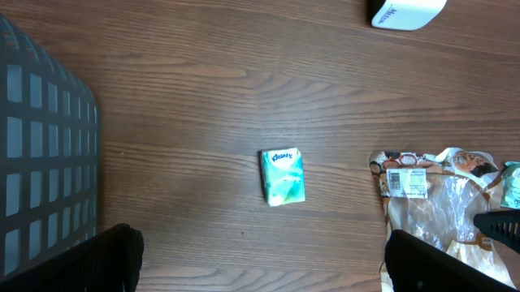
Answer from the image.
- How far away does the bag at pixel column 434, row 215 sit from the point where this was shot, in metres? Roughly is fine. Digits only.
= 0.40
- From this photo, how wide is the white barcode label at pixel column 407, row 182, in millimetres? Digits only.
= 59
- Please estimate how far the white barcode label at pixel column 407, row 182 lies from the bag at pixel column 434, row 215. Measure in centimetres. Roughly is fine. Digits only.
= 7
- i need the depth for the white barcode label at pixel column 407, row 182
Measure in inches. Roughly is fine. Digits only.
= 16
